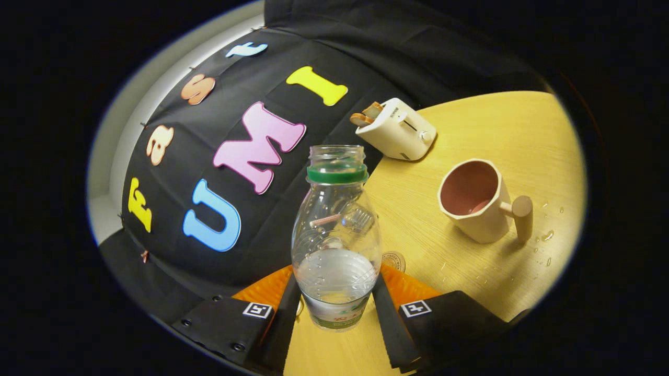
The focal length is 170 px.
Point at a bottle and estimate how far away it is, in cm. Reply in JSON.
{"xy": [336, 235], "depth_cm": 9.0}
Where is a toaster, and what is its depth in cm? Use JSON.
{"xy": [397, 129], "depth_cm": 35.7}
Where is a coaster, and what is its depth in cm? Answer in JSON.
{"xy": [393, 260], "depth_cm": 30.3}
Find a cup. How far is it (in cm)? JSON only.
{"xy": [478, 201], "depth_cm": 18.4}
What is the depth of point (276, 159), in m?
0.63
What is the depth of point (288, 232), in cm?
67.2
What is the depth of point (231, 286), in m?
0.64
